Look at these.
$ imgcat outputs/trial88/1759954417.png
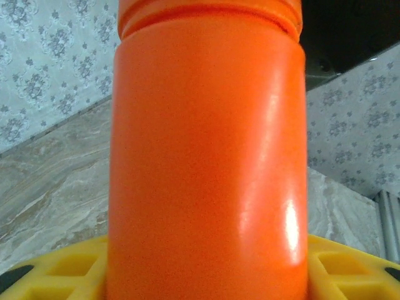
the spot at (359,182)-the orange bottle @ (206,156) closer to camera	The orange bottle @ (206,156)
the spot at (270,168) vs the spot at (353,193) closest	The spot at (270,168)
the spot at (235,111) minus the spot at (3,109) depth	-0.344 metres
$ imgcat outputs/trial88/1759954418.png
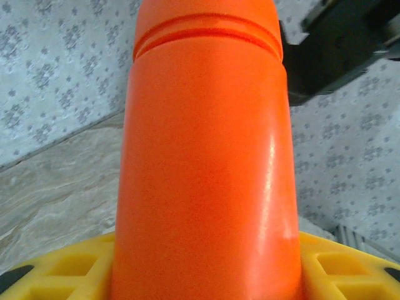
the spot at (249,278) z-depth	0.050 metres
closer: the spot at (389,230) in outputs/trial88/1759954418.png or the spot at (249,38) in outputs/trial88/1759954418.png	The spot at (249,38) in outputs/trial88/1759954418.png
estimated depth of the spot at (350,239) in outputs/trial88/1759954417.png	0.504 metres
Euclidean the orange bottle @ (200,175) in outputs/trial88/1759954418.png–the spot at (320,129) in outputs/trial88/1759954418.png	0.658 metres
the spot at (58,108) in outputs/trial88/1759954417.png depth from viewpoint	0.497 metres
